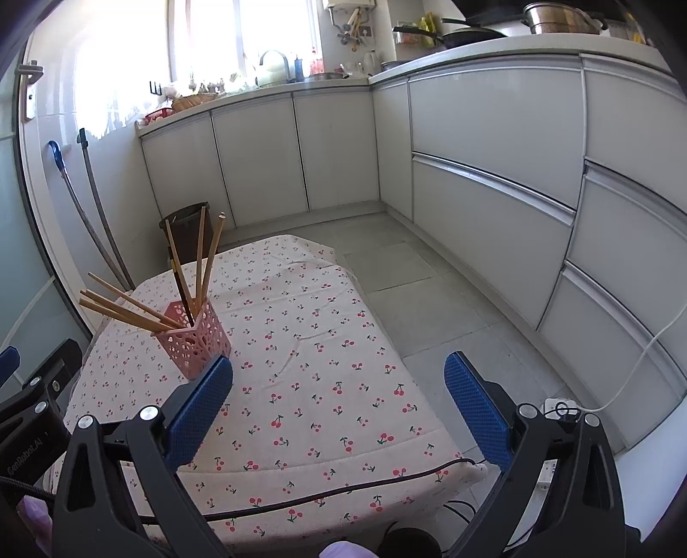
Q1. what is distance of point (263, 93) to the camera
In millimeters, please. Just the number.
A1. 987

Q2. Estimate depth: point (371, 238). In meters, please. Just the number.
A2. 1.255

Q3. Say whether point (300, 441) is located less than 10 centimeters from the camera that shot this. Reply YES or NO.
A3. NO

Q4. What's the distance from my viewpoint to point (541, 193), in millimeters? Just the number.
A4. 439

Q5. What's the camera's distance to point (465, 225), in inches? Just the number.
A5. 30.6

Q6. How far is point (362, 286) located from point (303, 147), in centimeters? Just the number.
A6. 78.0

